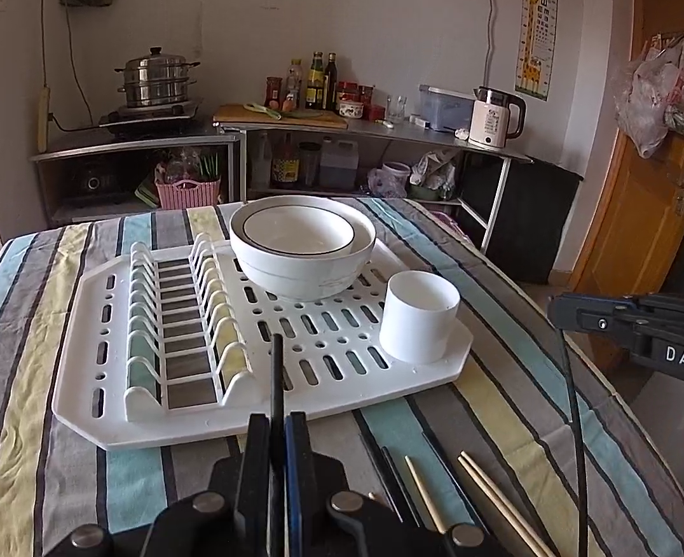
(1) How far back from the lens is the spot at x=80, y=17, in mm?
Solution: Approximately 1099 mm.
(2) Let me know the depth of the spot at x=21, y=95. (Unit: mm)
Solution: Estimated at 843 mm.
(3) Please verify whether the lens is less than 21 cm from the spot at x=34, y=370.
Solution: nope
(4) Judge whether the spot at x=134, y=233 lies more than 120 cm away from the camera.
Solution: nope
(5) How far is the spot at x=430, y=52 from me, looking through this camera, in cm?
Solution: About 154.2 cm from the camera.
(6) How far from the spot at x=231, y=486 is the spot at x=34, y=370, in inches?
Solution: About 13.0 in apart.
